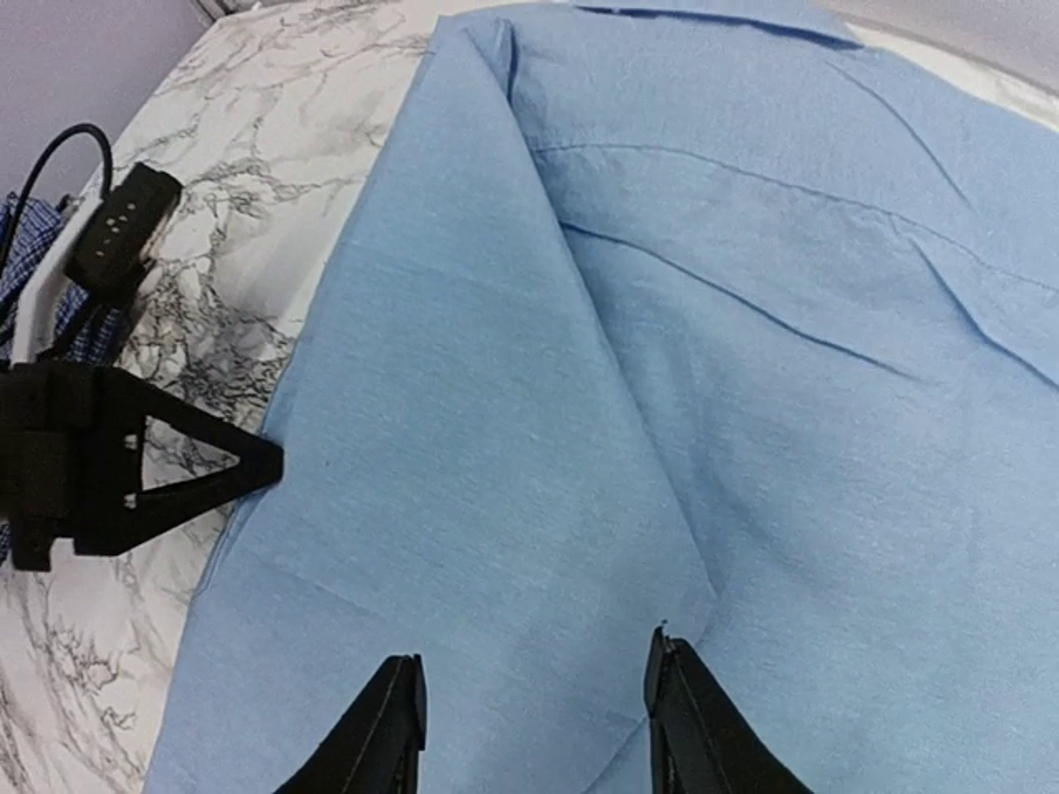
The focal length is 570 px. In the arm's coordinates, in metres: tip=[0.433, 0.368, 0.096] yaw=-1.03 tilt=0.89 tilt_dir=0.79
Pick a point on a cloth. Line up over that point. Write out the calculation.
Cloth: at (682, 334)
Spot straight below the gripper: (596, 653)
Gap right in the image ~ 0.036 m
Gap up in the image ~ 0.104 m
Image right, in the arm's axes = (cos(yaw), sin(yaw)) = (cos(-1.03), sin(-1.03)) = (0.515, -0.857)
Image up, in the arm's axes = (-sin(yaw), cos(yaw)) = (0.857, 0.515)
Move = gap right * image right + gap up * image up = 0.036 * (0.515, -0.857) + 0.104 * (0.857, 0.515) = (0.108, 0.023) m
Target = tip + move = (0.433, 0.368) + (0.108, 0.023) = (0.541, 0.391) m
Distance to move = sqrt(0.108**2 + 0.023**2) = 0.110 m
Already lined up (within 0.02 m)? 0.110 >= 0.02, so no
